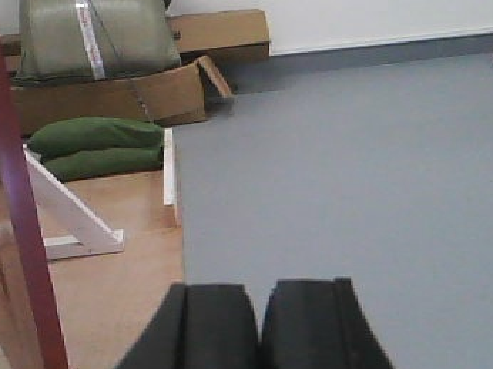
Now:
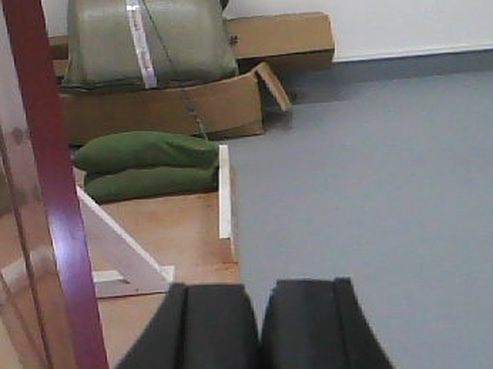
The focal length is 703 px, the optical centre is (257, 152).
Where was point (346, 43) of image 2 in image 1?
[281, 37]
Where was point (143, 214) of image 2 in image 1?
[95, 190]
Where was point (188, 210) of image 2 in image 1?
[136, 185]
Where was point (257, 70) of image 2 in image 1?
[199, 62]
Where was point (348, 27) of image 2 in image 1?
[283, 23]
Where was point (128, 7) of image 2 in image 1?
[77, 5]
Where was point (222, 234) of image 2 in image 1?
[166, 202]
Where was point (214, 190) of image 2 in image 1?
[159, 167]
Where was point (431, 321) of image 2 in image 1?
[346, 264]
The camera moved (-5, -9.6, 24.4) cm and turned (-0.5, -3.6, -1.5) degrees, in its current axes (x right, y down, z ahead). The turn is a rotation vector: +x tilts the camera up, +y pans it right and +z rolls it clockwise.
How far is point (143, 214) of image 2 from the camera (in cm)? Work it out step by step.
Match in image 1: (95, 190)
Lens distortion: small
Without the rotation = (95, 190) rotated by (0.5, 3.6, 1.5) degrees = (140, 180)
Parallax in y = 180 - 214 = -34 px
Pixels from centre = 180 - 152 = 28 px
Depth = (focal length × move down - pixels from centre × move ahead) / parallax = (703 × (-9.6) - 28 × 24.4) / (-34) = (-6748.8 - 683.2) / (-34) = -7432 / (-34) = 218.6 cm
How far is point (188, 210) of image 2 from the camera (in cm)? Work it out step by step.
Match in image 1: (136, 185)
Lens distortion: small
Without the rotation = (136, 185) rotated by (0.5, 3.6, 1.5) degrees = (180, 176)
Parallax in y = 176 - 210 = -34 px
Pixels from centre = 176 - 152 = 24 px
Depth = (focal length × move down - pixels from centre × move ahead) / parallax = (703 × (-9.6) - 24 × 24.4) / (-34) = (-6748.8 - 585.6) / (-34) = -7334.4 / (-34) = 215.7 cm
